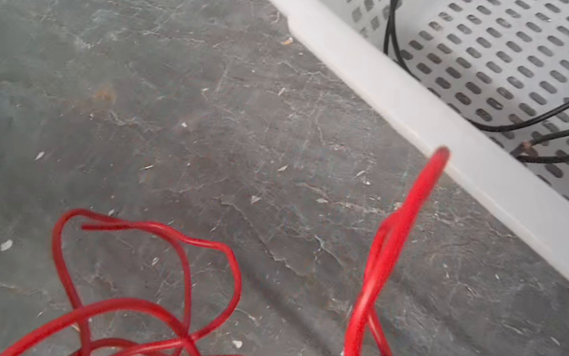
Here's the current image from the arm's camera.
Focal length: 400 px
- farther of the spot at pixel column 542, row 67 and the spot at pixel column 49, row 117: spot at pixel column 49, row 117
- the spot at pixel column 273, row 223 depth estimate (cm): 24.4
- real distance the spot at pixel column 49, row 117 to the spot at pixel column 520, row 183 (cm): 32.8
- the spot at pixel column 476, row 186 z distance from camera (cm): 11.3
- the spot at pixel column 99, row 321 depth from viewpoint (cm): 25.5
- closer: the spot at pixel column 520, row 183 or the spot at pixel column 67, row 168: spot at pixel column 520, row 183
